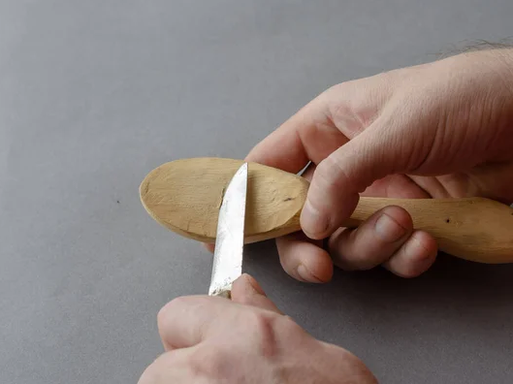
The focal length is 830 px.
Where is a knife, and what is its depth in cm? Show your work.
Location: (230, 236)
Opposite edges: (220, 296), (242, 164)
Span in the image = sqrt((242 - 220)^2 + (296 - 164)^2) = 134 px
Actual span ≈ 7.5 cm
Depth = focal length * actual span / span in the image = 830 * 7.5 / 134 = 46.5 cm
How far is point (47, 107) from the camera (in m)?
0.620
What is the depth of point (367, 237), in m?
0.475
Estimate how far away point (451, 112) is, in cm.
46.8
